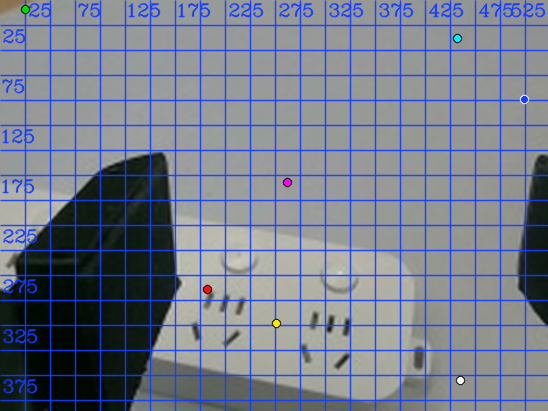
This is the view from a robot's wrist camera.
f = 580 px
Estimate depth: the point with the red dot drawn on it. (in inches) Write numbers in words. Nine inches
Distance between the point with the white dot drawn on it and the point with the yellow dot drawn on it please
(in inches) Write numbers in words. Three inches
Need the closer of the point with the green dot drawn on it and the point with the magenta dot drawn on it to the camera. The point with the magenta dot drawn on it
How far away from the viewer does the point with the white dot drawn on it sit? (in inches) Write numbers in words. Nine inches
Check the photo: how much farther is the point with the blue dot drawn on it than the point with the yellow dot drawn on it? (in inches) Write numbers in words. Six inches
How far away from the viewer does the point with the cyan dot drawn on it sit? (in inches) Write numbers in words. Sixteen inches
